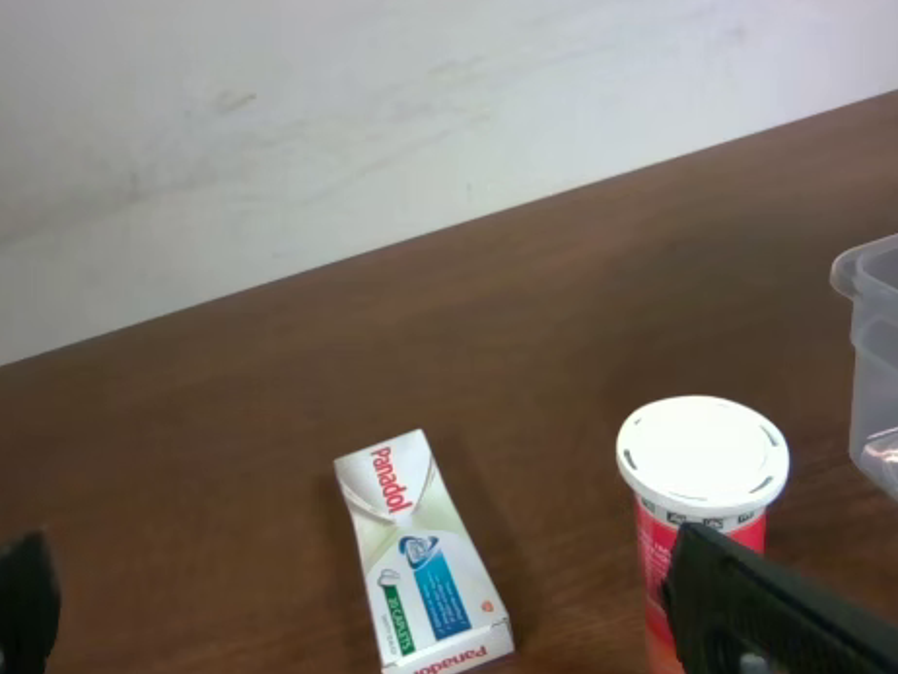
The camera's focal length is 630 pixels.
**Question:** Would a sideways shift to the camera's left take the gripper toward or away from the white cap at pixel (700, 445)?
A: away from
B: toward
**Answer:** A

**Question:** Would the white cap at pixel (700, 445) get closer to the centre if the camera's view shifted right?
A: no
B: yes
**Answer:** B

